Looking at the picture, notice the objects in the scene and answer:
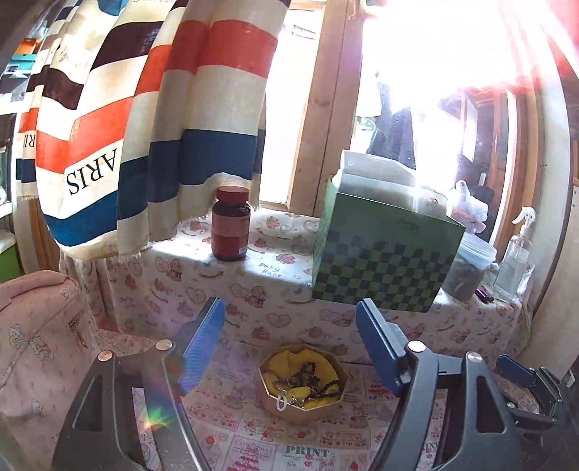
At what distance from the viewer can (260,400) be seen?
0.251m

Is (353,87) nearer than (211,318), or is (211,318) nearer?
(211,318)

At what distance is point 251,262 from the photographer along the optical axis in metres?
0.326

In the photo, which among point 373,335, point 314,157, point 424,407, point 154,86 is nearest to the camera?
point 424,407

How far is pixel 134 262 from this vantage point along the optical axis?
1.050ft

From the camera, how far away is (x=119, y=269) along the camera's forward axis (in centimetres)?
32.4

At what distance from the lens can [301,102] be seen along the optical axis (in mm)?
371

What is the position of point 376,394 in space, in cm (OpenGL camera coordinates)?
(14.0, -24.2, -27.1)

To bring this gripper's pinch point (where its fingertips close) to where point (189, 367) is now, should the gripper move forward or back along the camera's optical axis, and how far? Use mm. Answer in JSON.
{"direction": "back", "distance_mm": 64}

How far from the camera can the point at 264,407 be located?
9.24 inches

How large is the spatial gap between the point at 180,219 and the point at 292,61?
0.380 m

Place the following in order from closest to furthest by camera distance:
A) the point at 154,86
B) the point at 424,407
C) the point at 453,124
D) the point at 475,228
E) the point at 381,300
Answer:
the point at 424,407
the point at 154,86
the point at 381,300
the point at 475,228
the point at 453,124

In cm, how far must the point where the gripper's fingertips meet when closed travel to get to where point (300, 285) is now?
16.8

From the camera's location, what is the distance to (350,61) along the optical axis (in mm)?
316

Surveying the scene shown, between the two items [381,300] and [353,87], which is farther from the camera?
[353,87]

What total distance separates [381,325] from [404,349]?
1.7cm

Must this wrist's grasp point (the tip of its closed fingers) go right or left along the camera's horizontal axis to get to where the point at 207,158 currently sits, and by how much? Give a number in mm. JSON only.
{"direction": "left", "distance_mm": 91}

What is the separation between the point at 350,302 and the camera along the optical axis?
10.54 inches

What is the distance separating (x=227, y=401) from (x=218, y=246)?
22.2 cm

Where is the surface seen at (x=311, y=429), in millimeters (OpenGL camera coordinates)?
(30, -241, -210)

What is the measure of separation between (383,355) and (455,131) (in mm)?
1150

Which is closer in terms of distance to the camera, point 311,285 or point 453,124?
point 311,285

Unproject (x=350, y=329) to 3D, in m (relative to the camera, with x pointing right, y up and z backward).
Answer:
(0.096, -0.133, -0.314)

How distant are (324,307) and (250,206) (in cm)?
18.9

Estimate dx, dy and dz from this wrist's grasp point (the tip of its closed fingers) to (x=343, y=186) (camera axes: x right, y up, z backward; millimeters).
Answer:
(65, 100, -116)

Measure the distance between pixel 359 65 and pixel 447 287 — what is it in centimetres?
45.4

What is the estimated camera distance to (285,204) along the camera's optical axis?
0.438m
